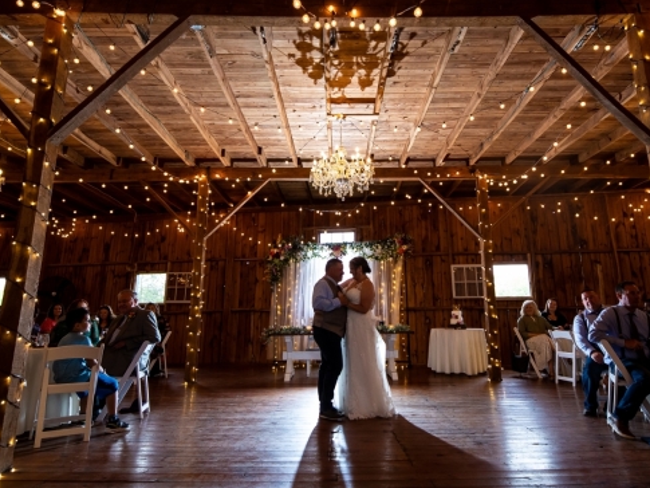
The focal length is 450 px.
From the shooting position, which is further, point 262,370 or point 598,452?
point 262,370

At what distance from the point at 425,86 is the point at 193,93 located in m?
3.05

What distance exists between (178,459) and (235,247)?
8414mm

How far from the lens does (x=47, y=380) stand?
410 centimetres

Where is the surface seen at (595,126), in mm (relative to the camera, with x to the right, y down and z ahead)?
(4255, -1845, 6694)

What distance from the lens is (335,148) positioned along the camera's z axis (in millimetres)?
7854

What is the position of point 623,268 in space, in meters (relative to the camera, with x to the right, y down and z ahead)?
(6.84, 0.55, 10.00)

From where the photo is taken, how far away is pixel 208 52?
476 centimetres

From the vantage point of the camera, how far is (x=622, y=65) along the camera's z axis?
518 centimetres

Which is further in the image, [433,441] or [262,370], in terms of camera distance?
[262,370]

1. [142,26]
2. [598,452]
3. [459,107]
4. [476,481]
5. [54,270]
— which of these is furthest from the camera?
[54,270]

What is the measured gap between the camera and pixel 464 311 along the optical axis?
34.2 feet

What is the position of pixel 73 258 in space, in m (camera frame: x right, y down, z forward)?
(-6.60, 0.30, 12.57)

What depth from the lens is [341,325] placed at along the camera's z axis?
4.63 metres

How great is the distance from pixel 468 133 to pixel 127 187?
24.5ft

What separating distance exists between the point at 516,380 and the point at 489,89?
4686 millimetres

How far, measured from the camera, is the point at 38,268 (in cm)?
361

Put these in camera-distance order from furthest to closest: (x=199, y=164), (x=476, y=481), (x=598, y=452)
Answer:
(x=199, y=164), (x=598, y=452), (x=476, y=481)

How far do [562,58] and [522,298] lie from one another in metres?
7.77

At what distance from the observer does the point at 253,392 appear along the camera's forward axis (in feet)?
21.5

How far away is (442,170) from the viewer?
27.5ft

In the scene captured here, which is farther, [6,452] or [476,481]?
[6,452]

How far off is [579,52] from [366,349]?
409 centimetres
